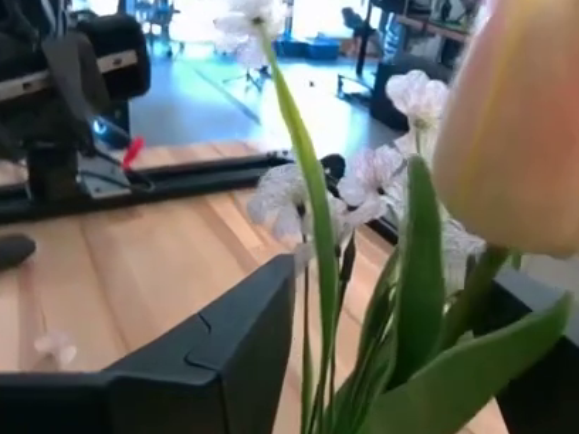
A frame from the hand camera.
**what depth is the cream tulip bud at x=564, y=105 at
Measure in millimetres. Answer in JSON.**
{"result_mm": 57}

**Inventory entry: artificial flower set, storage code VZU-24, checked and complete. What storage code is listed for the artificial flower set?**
VZU-24

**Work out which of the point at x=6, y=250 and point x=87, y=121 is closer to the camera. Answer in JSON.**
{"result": "point x=87, y=121"}

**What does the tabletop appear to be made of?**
It appears to be made of wood.

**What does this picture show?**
A close-up of a pale tulip and small white flowers near a black gripper, with a wooden tabletop and a blurry room behind them.

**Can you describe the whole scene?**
A pale peach and cream tulip with green leaves stands beside several delicate white flowers, close to the dark jaws of a gripper. Behind them is a light wooden table with black equipment and a rail along it. Further back, a bright room with a bluish floor and assorted furniture is out of focus.

